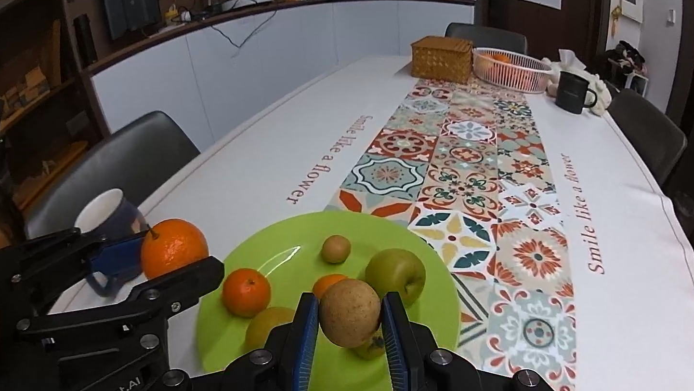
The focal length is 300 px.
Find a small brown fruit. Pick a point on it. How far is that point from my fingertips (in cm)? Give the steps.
Where the fingertips would meet: pixel (352, 303), depth ≈ 12.9 cm
Small brown fruit: pixel (336, 249), depth ≈ 27.3 cm
Forward = object depth - fingertip depth = 27.3 - 12.9 = 14.4 cm
Right of the fingertips ≈ -1.4 cm
Down from the fingertips ≈ -1.1 cm
Total distance = sqrt(forward^2 + right^2 + down^2) = sqrt(14.4^2 + (-1.4)^2 + (-1.1)^2) = 14.5 cm
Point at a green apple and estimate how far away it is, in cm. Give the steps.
Location: (396, 274)
Edges: (367, 264), (424, 285)
Size in the image = sqrt((424 - 367)^2 + (285 - 264)^2) = 61 px
Actual size ≈ 4.8 cm
Depth = focal length * actual size / size in the image = 300 * 4.8 / 61 = 23.6 cm
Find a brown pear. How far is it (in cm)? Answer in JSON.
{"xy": [350, 312], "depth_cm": 10.8}
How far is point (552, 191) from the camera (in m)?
0.35
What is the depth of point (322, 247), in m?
0.28
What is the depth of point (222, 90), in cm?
105.5
